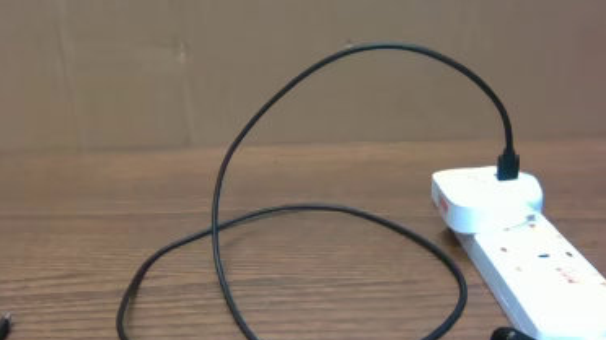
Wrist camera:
closest to cam between the spot at 122,287 and the spot at 38,181? the spot at 122,287
Who is nearer to the camera, the spot at 220,207 or the spot at 18,62? the spot at 220,207
Depth of the spot at 194,173 from the viewer (cm)? 57.8 cm
Can you tell if the spot at 461,114 is more than 100 cm away from the camera? Reply YES or NO. NO
